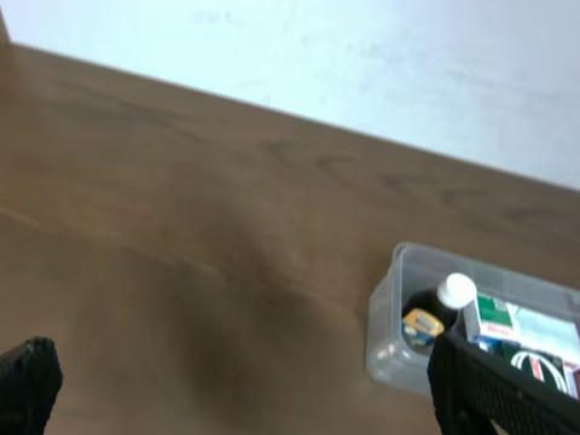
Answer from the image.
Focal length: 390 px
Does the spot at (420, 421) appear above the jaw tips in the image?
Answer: No.
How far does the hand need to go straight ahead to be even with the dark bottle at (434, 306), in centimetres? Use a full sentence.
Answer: The approach depth from the fingertips to the dark bottle at (434, 306) is about 25.3 cm.
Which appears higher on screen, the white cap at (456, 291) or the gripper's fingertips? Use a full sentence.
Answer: In the photo, the white cap at (456, 291) appears higher than the gripper's fingertips.
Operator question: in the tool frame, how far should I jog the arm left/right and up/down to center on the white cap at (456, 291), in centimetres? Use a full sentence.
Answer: The alignment correction needed for the white cap at (456, 291) in the tool frame is 21.5 cm to the right and 15.8 cm down.
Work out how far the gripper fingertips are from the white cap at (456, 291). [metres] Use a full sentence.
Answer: The separation between the fingertips and the white cap at (456, 291) measures 0.358 m.
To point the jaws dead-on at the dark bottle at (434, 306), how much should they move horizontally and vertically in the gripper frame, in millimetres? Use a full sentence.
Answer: To line the gripper up with the dark bottle at (434, 306) in its own frame, it should move 207 mm to the right and 187 mm down.
